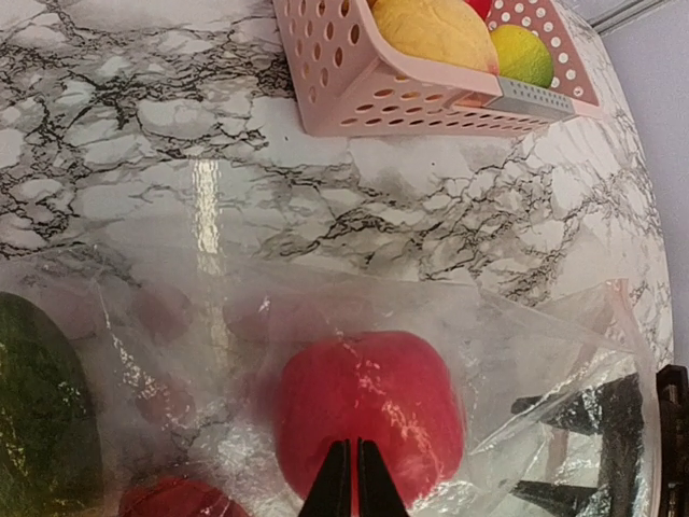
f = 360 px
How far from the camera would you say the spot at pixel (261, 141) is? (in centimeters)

Depth: 17.2cm.

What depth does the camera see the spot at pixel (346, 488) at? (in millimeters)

That's 71mm.

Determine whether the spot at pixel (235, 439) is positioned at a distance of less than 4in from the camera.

no

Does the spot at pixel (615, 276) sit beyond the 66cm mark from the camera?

no

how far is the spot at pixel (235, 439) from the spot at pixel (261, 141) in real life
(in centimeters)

My estimate is 14.4cm.

